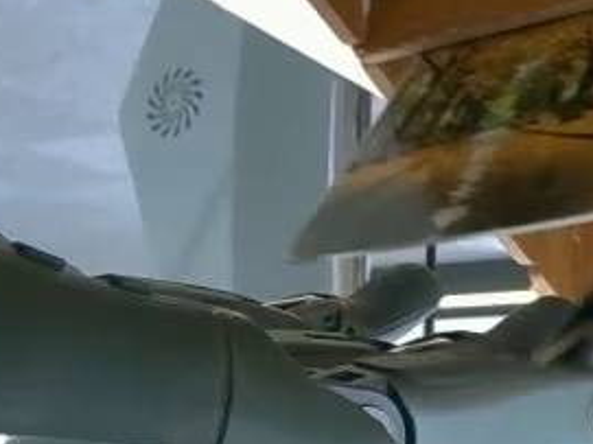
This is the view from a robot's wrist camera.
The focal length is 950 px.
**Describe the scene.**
Grey robotic fingers reach across the lower part of the view, near a glossy, blurred item with an orange, brown and green picture on it. Behind them is a pale grey surface with a round pattern of dark slots, and orange-brown, wood-like parts are at the right.

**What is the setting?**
It looks like an indoor space with pale grey surfaces and some orange-brown, wood-like parts.

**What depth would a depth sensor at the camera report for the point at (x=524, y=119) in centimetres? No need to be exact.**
Around 13 centimetres.

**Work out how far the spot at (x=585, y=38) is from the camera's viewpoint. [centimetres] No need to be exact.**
About 14 centimetres from the camera.

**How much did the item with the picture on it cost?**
The photo doesn't show its price, so I can't tell.

